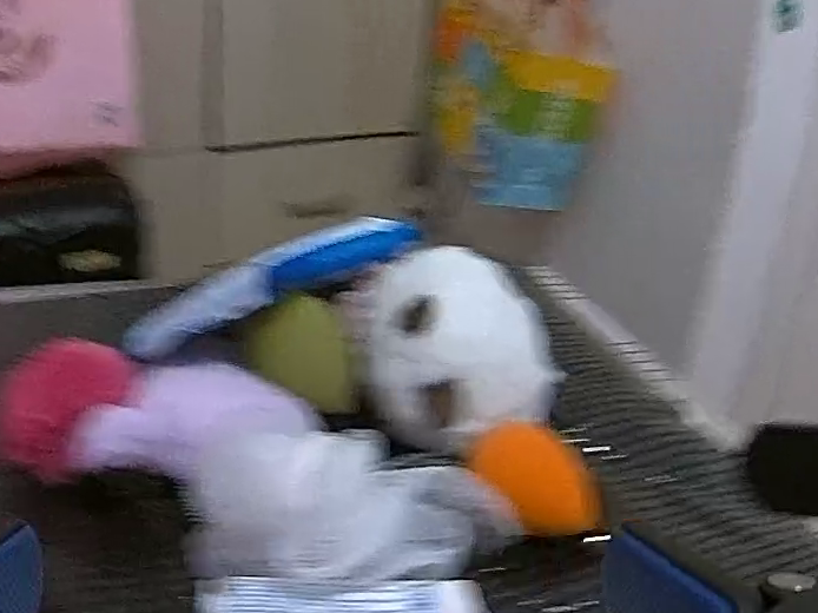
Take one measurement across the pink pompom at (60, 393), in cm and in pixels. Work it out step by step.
Physical size ≈ 5.9 cm
Edges: (10, 464), (97, 343)
Size in the image = √((97 − 10)² + (464 − 343)²) = 149 px
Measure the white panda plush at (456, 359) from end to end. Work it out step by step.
Physical size ≈ 7.8 cm
Edges: (424, 250), (479, 434)
Size in the image = √((479 − 424)² + (434 − 250)²) = 192 px
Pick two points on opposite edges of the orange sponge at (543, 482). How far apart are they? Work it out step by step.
Physical size ≈ 5.3 cm
Edges: (495, 428), (587, 531)
Size in the image = √((587 − 495)² + (531 − 428)²) = 138 px
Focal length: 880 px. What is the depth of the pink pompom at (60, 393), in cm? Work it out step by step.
Depth = focal length × physical size / size in the image = 880 × 5.9 / 149 = 34.8 cm
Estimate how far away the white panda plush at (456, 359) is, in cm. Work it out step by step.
Depth = focal length × physical size / size in the image = 880 × 7.8 / 192 = 35.8 cm
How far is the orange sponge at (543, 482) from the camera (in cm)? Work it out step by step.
Depth = focal length × physical size / size in the image = 880 × 5.3 / 138 = 33.8 cm
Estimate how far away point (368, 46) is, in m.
1.285
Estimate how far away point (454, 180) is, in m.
1.309
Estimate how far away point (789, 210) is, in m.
0.822
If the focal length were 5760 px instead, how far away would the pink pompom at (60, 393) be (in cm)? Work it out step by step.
Depth = focal length × physical size / size in the image = 5760 × 5.9 / 149 = 228.1 cm
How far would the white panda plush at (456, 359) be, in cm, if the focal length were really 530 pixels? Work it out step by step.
Depth = focal length × physical size / size in the image = 530 × 7.8 / 192 = 21.5 cm
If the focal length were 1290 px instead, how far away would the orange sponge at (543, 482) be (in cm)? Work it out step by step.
Depth = focal length × physical size / size in the image = 1290 × 5.3 / 138 = 49.5 cm
